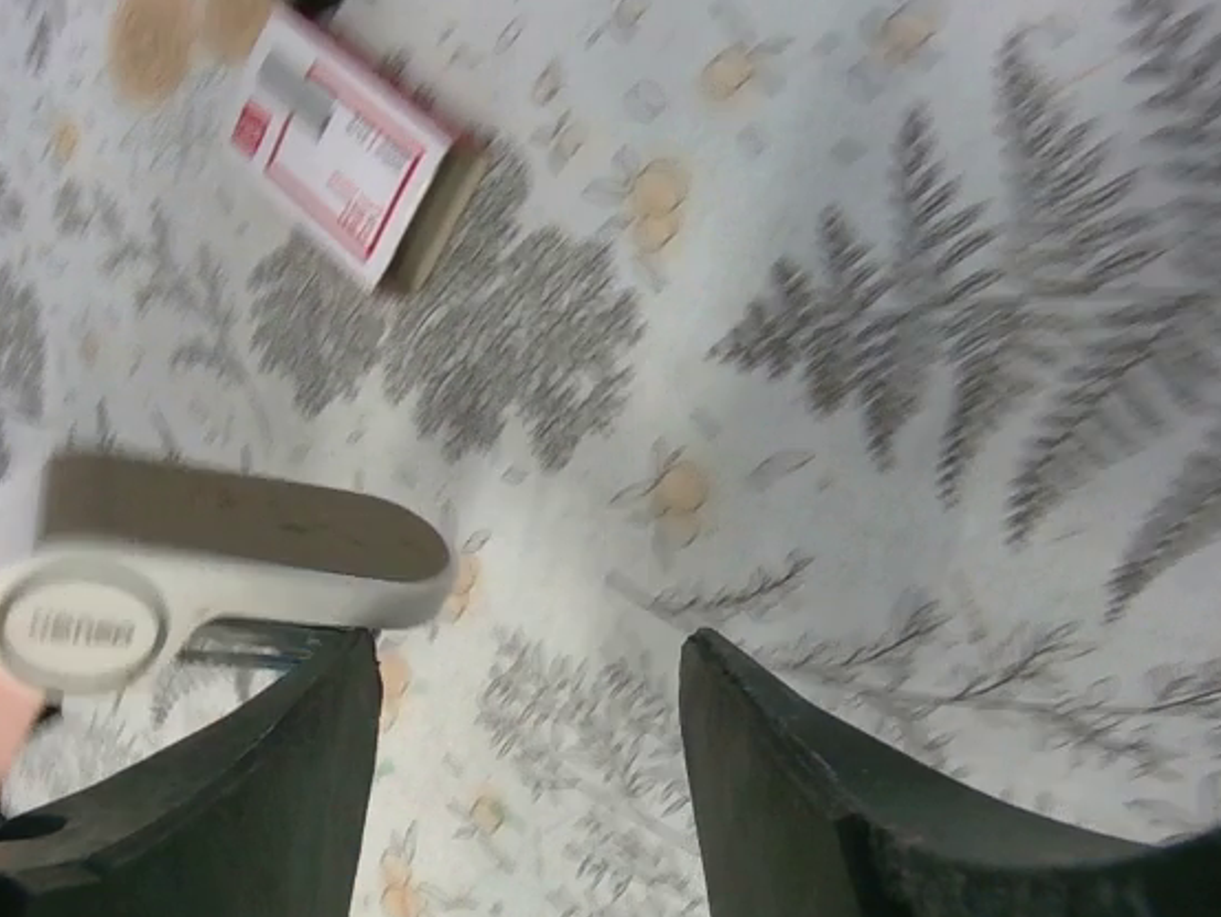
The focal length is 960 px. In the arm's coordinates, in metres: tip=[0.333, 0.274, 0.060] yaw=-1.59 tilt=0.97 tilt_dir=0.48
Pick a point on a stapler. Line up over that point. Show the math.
Stapler: at (155, 561)
Where the gripper would land: (684, 606)
Gap right in the image ≈ -0.023 m
Gap up in the image ≈ 0.018 m
Image right, in the arm's axes = (cos(yaw), sin(yaw)) = (cos(-1.59), sin(-1.59)) = (-0.019, -1.000)
Image up, in the arm's axes = (-sin(yaw), cos(yaw)) = (1.000, -0.019)
Move = gap right × image right + gap up × image up = -0.023 × (-0.019, -1.000) + 0.018 × (1.000, -0.019) = (0.018, 0.023) m
Target = tip + move = (0.333, 0.274) + (0.018, 0.023) = (0.351, 0.297) m
Distance to move = √(0.018² + 0.023²) = 0.029 m
Already lined up (within 0.02 m)? 0.029 ≥ 0.02, so no
